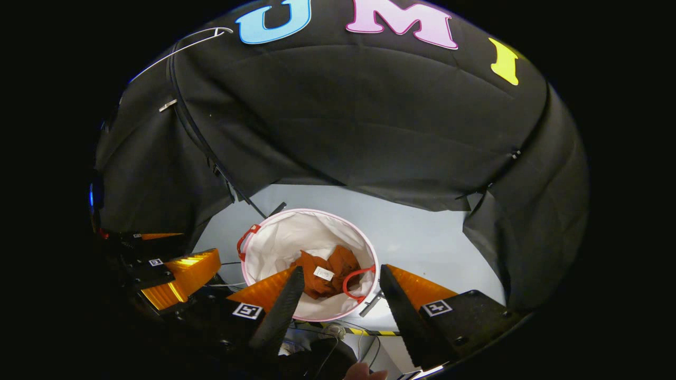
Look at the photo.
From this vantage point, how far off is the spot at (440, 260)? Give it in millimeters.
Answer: 1008mm
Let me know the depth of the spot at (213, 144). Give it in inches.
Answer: 28.6in
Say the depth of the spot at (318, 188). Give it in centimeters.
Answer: 125.3cm
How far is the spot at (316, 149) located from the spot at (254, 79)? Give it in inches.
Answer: 18.4in
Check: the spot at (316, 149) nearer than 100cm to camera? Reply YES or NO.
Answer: YES
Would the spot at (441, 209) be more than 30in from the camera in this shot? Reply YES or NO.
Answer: YES
